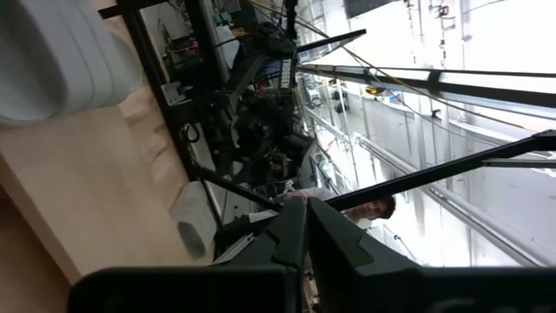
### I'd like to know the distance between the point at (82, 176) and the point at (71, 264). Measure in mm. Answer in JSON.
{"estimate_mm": 83}

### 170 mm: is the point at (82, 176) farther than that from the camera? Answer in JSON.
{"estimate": true}

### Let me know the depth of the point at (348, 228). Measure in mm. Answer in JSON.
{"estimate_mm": 77}

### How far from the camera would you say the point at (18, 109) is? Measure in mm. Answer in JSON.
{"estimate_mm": 188}

